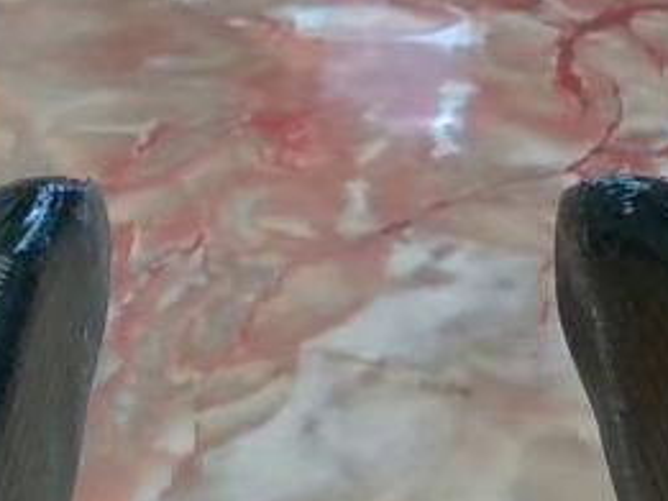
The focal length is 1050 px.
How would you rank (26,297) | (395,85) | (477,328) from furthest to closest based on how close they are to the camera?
(395,85) > (477,328) > (26,297)

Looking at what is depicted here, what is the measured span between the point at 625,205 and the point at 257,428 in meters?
0.193

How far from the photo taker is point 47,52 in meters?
0.512

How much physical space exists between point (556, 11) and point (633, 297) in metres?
0.497

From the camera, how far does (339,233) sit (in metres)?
0.353

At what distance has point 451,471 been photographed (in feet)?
0.852

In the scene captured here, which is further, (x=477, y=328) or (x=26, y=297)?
(x=477, y=328)

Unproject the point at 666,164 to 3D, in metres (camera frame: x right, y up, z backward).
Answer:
(0.125, 0.033, -0.399)

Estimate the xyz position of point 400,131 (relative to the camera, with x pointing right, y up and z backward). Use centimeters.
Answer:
(2.7, 4.9, -42.4)

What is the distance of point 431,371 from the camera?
29.1cm

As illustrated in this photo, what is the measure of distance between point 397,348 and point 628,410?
0.210m

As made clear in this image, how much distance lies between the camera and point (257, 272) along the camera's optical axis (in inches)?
13.12

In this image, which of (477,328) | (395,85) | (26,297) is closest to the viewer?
(26,297)

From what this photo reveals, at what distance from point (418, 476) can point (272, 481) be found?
0.115 feet

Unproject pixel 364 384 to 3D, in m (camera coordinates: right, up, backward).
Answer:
(0.008, -0.035, -0.287)

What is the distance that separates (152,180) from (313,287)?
9.6 centimetres

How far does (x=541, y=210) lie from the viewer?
36.8 centimetres

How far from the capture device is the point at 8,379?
0.211 ft

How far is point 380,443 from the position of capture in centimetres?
26.8

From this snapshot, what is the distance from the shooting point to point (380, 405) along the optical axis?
28.0cm

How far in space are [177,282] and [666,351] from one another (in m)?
0.258

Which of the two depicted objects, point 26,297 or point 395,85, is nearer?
point 26,297
